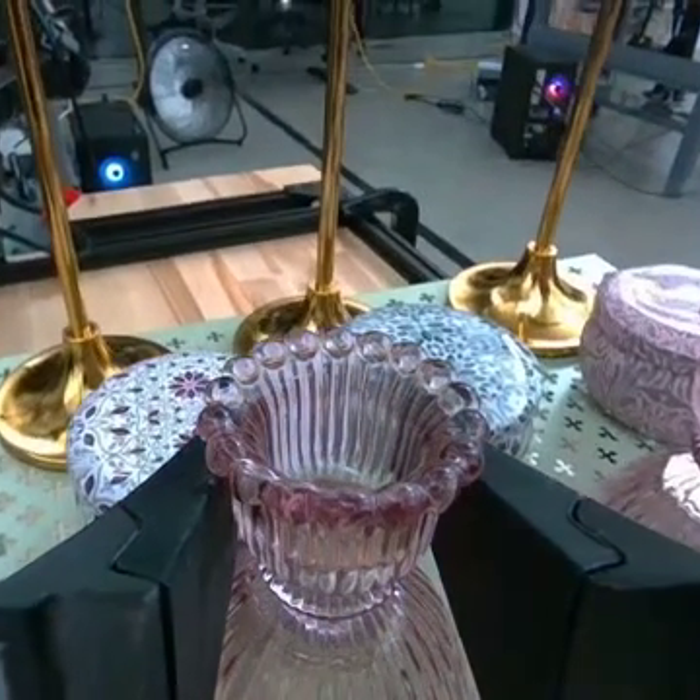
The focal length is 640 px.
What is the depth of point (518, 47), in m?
3.120
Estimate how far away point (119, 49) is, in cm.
410.2
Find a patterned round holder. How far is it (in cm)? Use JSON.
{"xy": [135, 420], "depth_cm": 15.7}
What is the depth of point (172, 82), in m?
3.132
